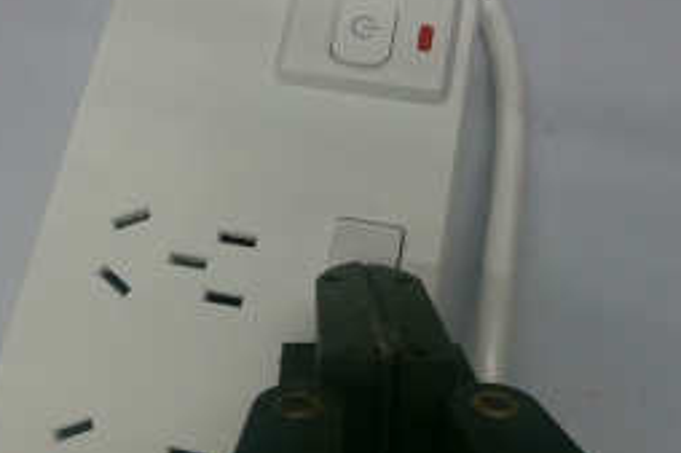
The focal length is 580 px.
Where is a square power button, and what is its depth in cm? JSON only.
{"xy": [371, 36], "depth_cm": 12.6}
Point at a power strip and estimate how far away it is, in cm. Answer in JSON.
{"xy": [261, 164], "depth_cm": 12.3}
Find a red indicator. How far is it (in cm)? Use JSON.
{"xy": [424, 33], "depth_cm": 12.6}
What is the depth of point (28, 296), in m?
0.119
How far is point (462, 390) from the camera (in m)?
0.074
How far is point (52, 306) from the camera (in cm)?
11.8
